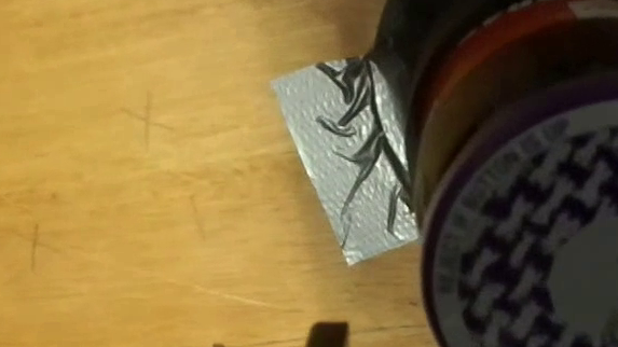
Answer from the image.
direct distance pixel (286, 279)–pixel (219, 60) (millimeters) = 82
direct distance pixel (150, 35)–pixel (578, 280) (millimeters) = 177
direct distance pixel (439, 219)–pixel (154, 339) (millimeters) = 209
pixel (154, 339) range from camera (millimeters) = 309
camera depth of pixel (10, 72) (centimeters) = 28
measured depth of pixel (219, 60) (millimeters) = 262
